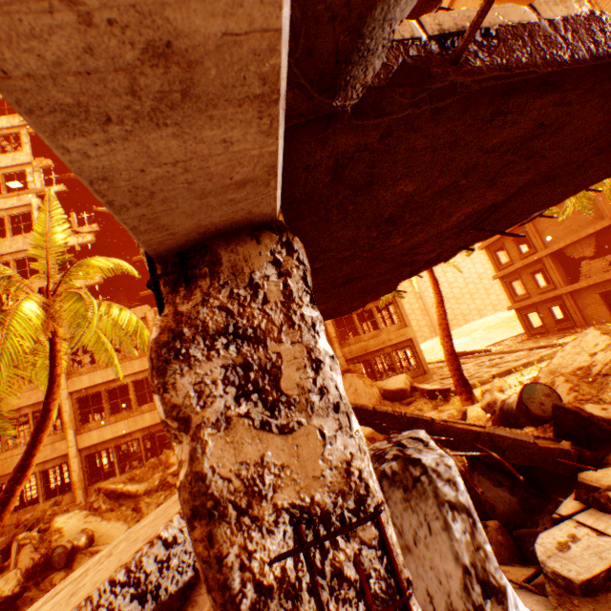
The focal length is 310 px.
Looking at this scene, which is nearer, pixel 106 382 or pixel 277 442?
pixel 277 442

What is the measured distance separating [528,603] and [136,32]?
353 cm

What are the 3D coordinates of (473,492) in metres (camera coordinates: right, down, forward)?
(2.40, 2.67, 4.38)

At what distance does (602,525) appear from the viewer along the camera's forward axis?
2.41 meters

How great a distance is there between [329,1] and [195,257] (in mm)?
757

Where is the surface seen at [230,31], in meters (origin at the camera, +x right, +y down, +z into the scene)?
(-0.11, -0.42, 0.46)

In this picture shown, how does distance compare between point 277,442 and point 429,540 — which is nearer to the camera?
point 277,442

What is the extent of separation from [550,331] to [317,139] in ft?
102

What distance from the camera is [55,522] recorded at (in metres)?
9.16

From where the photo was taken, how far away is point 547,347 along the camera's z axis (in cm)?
1606

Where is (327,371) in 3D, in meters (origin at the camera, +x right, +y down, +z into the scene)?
(0.07, 0.21, 0.96)

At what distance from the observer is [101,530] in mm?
9125

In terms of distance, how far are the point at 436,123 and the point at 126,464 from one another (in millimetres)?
32158

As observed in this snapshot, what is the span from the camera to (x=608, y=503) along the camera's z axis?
2541 mm

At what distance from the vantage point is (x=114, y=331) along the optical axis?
998 cm

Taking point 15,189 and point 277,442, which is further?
point 15,189

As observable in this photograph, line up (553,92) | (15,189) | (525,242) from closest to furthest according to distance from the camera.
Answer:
1. (553,92)
2. (15,189)
3. (525,242)

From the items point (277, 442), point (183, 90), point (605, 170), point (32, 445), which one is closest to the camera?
point (183, 90)

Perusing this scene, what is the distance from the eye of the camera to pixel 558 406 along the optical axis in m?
4.14

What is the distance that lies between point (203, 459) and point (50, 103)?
84 cm

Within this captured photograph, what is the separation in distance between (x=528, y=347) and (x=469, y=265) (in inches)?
2461

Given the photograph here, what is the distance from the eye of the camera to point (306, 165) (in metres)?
1.31

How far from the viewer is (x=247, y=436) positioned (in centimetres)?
87
